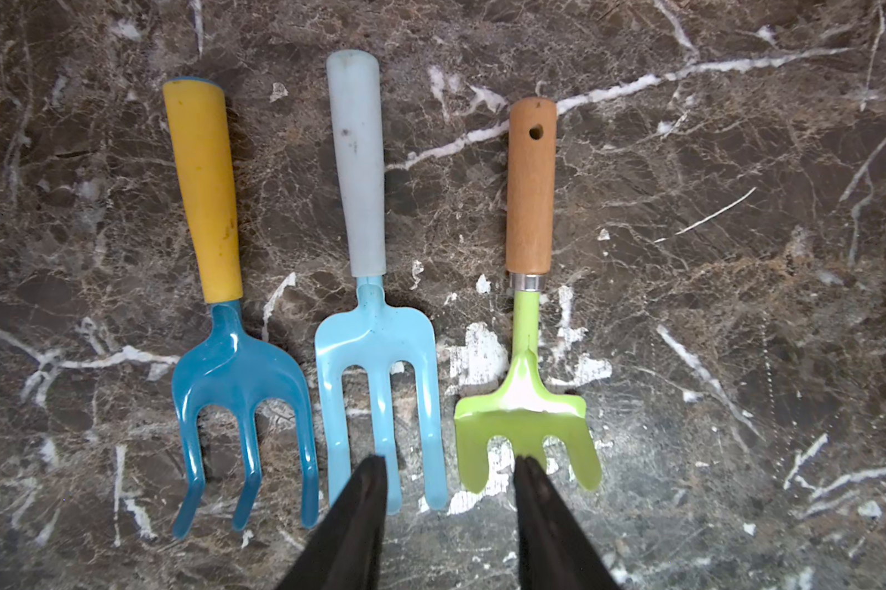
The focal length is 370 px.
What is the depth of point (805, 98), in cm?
20.2
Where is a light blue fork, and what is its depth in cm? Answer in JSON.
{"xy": [374, 335], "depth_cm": 19.5}
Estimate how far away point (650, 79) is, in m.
0.200
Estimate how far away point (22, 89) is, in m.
0.194
